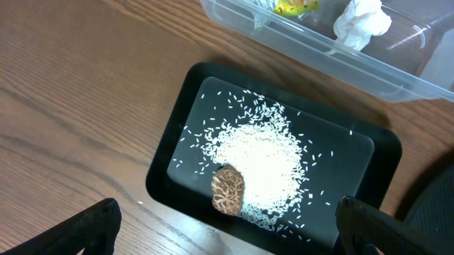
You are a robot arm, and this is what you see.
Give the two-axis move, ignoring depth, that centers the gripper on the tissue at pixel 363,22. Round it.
Shift 16 cm right and 7 cm up.
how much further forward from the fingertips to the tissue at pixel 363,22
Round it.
The tissue at pixel 363,22 is 23 cm ahead.
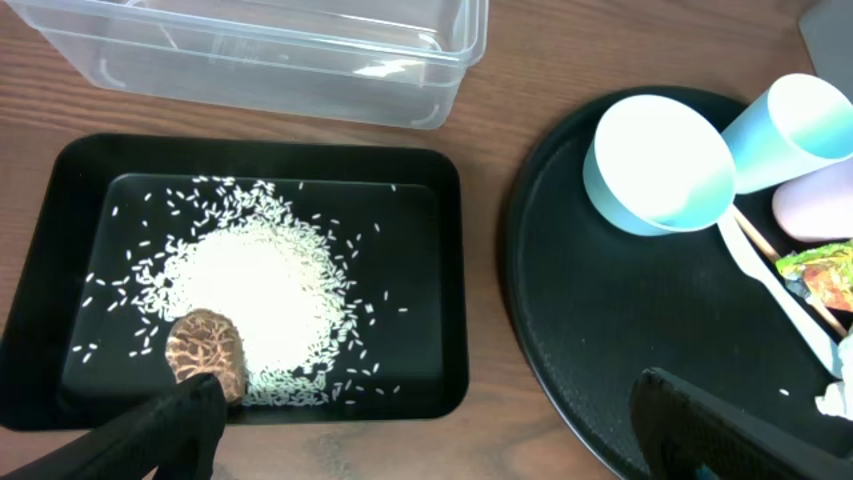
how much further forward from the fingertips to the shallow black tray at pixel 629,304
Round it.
The shallow black tray at pixel 629,304 is 21 cm ahead.
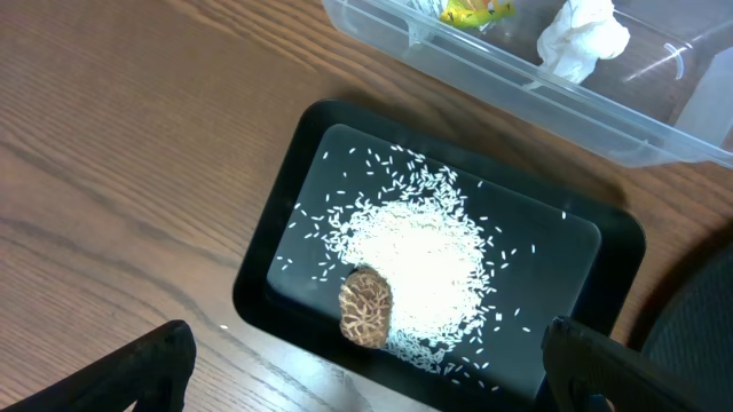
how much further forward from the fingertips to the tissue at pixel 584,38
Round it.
The tissue at pixel 584,38 is 23 cm ahead.
